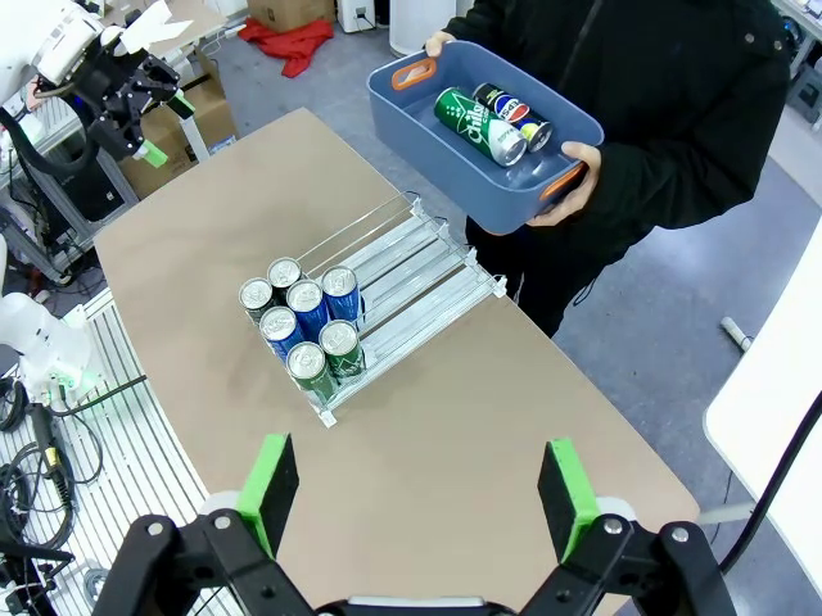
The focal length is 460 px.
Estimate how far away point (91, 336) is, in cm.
91.2
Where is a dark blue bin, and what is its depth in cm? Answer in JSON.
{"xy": [497, 195], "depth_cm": 50.9}
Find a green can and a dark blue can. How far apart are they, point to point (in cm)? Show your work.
Green can: pixel (466, 116), depth ~ 58.6 cm
Dark blue can: pixel (303, 298), depth ~ 63.5 cm
Gap in the image plane ~ 33.4 cm
Depth gap = 63.5 - 58.6 = 4.9 cm
Straight-line distance = sqrt(gap in the image plane**2 + depth gap**2) = sqrt(33.4**2 + 4.9**2) = 33.8 cm
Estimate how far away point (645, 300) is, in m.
1.81
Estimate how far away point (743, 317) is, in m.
1.77
